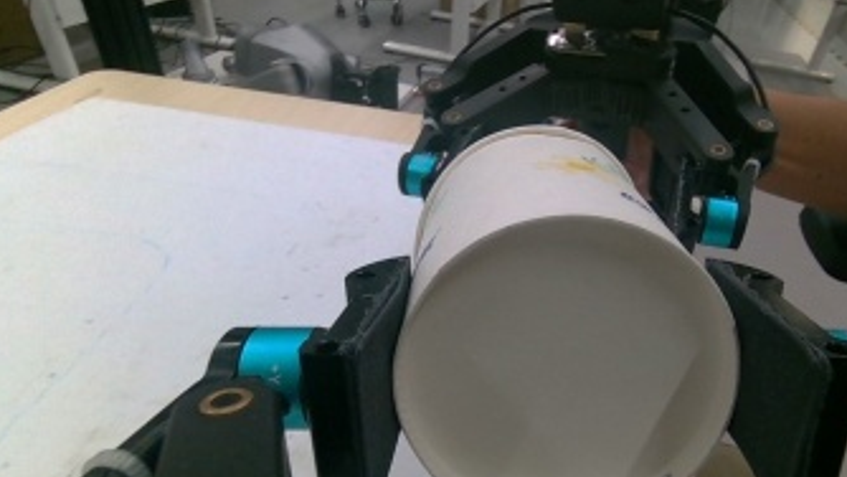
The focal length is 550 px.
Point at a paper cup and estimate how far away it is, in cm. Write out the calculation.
Pixel: (569, 348)
Endpoints: (412, 445), (672, 238)
Apparent span = sqrt((672 - 412)^2 + (445 - 238)^2) = 332 px
Physical span ≈ 5.1 cm
Depth = focal length * physical span / apparent span = 550 * 5.1 / 332 = 8.4 cm
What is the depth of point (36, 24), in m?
1.730
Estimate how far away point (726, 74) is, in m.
0.194
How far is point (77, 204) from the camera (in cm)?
37.8
